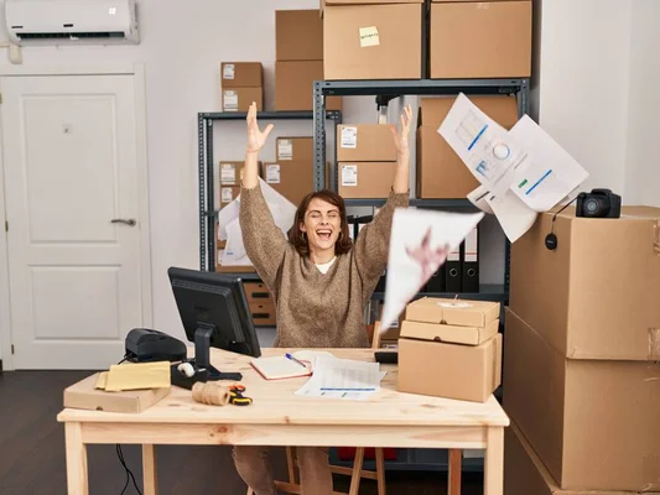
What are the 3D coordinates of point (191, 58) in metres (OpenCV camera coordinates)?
(-0.93, -1.26, 4.39)

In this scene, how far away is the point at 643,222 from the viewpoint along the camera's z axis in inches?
69.5

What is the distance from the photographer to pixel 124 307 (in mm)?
4595

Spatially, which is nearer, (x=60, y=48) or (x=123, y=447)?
(x=123, y=447)

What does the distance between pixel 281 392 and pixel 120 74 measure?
11.1ft

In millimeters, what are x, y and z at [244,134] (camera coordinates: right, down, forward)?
(-575, -762, 4426)

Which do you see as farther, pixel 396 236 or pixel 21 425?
pixel 21 425

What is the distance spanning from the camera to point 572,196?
251cm

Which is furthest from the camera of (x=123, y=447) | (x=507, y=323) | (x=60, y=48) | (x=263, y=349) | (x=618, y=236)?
(x=60, y=48)

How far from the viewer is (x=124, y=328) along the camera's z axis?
4.61 meters

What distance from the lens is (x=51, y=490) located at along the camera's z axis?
2.74m

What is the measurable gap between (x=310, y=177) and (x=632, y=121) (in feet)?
6.48

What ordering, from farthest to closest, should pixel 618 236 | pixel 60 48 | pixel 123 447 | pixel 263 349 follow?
pixel 60 48, pixel 123 447, pixel 263 349, pixel 618 236

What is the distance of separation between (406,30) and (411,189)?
80 centimetres

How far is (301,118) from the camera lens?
4.22 meters

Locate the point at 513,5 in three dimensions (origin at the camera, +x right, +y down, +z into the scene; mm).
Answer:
(745, -985, 2702)

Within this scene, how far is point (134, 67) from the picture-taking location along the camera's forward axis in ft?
14.4

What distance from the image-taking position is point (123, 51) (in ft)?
14.5

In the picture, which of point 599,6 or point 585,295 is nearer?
point 585,295

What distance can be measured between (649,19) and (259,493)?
2164 mm

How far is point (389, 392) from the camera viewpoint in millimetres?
1709

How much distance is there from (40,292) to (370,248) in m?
3.09

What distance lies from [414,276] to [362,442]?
134cm
